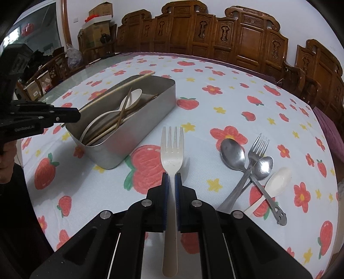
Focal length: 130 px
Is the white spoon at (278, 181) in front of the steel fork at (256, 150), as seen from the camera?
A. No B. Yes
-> B. Yes
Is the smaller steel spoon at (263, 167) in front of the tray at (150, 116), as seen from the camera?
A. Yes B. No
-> A. Yes
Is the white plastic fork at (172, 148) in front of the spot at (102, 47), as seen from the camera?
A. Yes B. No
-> A. Yes
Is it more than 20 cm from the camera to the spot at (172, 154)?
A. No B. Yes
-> A. No
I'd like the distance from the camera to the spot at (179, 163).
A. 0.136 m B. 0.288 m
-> A. 0.136 m
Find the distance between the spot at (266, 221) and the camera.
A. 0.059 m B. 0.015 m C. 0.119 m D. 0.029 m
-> C. 0.119 m
